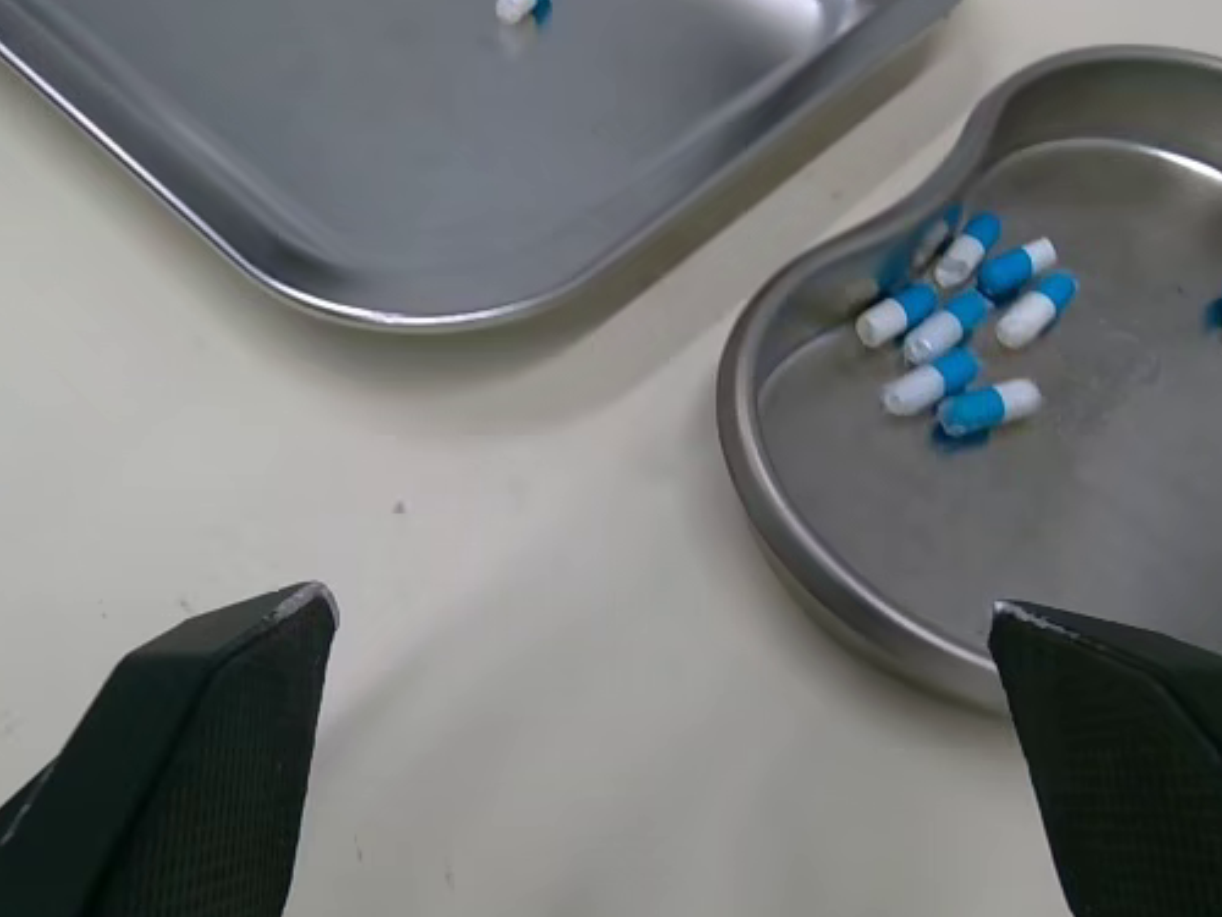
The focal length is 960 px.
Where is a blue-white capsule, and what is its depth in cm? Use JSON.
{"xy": [910, 394], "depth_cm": 19.0}
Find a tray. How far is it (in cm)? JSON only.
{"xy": [409, 162], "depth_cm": 22.3}
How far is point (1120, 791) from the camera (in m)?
0.08
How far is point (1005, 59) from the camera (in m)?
0.25
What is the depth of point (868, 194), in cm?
22.3
